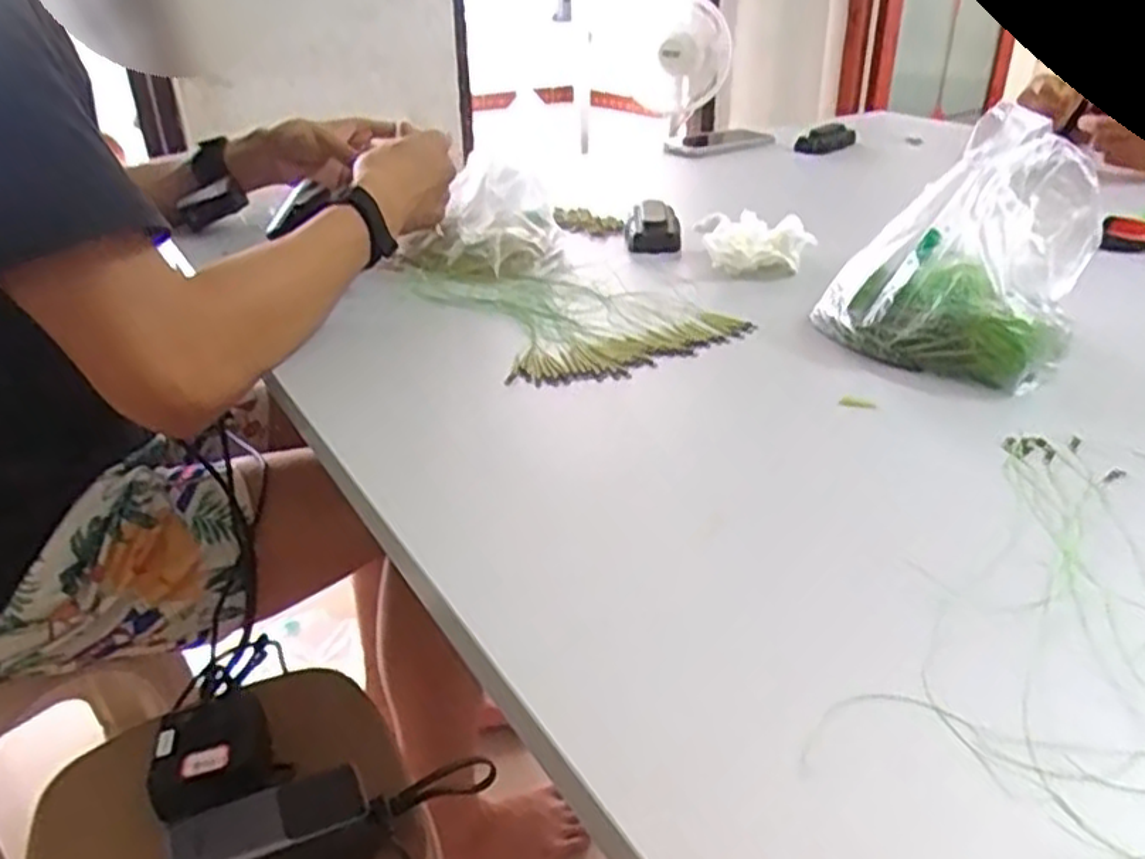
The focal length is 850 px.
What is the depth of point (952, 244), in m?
0.532
